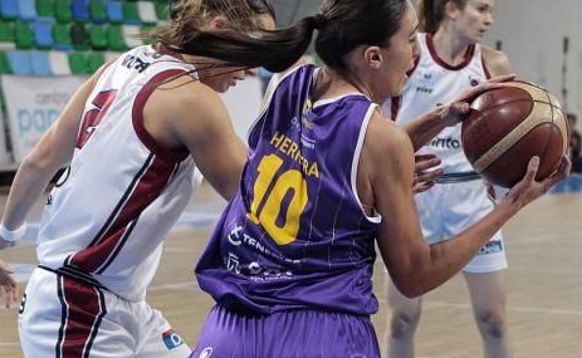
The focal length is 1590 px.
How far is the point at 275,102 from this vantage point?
3301 mm

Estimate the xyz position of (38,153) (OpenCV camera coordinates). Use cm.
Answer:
(-61, -6, 383)

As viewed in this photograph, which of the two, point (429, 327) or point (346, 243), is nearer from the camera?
point (346, 243)

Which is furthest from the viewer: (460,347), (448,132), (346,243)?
(460,347)

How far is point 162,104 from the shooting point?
3488mm

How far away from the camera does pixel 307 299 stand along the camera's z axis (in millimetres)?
3175

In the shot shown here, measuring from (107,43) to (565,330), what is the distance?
13.0m

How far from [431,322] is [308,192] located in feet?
20.6

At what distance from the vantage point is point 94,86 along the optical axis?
371cm

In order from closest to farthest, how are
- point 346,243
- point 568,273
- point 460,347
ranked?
point 346,243, point 460,347, point 568,273

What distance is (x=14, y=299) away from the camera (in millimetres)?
4619

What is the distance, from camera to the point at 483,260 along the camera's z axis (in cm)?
595

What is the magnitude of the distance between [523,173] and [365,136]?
587 mm

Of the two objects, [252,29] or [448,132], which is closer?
[252,29]

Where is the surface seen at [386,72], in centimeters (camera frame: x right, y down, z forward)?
(20, -22, 329)

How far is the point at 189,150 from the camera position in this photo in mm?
3524

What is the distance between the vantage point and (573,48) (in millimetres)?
24967

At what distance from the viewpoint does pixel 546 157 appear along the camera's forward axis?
3.53m

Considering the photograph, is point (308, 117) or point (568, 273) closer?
point (308, 117)

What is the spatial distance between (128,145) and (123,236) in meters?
0.22

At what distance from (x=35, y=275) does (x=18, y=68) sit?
15.1 metres

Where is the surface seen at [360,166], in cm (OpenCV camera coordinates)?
(14, -2, 314)

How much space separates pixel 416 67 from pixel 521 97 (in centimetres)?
248
